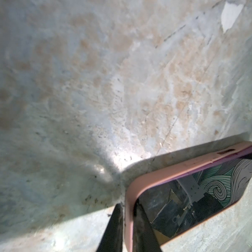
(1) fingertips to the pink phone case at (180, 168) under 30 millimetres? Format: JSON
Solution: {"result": false}
